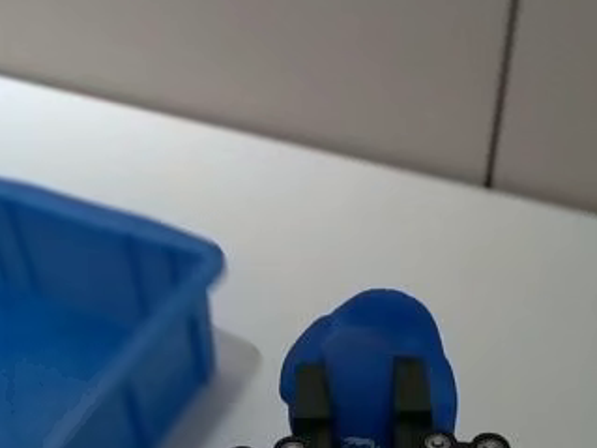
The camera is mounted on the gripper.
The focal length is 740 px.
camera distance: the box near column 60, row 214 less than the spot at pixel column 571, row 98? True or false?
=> true
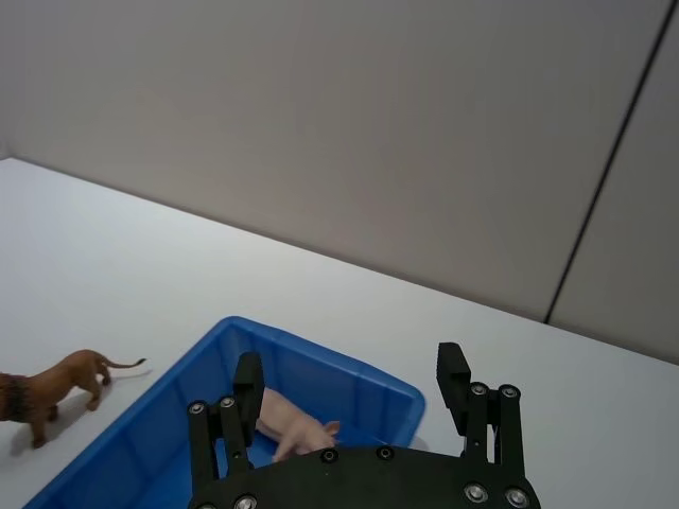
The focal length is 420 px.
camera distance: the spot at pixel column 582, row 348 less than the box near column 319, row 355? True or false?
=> false
